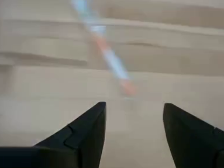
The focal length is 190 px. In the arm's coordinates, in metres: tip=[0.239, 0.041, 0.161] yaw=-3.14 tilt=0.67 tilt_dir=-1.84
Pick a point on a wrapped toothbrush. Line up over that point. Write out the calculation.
Wrapped toothbrush: at (103, 49)
Spot straight below the gripper: (99, 124)
Gap right in the picture ≈ 0.004 m
Gap up in the picture ≈ 0.120 m
Picture right, in the arm's axes = (cos(yaw), sin(yaw)) = (cos(-3.14), sin(-3.14)) = (-1.000, -0.002)
Picture up, in the arm's axes = (-sin(yaw), cos(yaw)) = (0.002, -1.000)
Move = gap right * picture right + gap up * picture up = 0.004 * (-1.000, -0.002) + 0.120 * (0.002, -1.000) = (-0.004, -0.120) m
Target = tip + move = (0.239, 0.041) + (-0.004, -0.120) = (0.235, -0.079) m
Length of the move = sqrt((-0.004)^2 + (-0.120)^2) = 0.120 m
Lined up to begin with (within 0.02 m)? 0.120 >= 0.02, so no
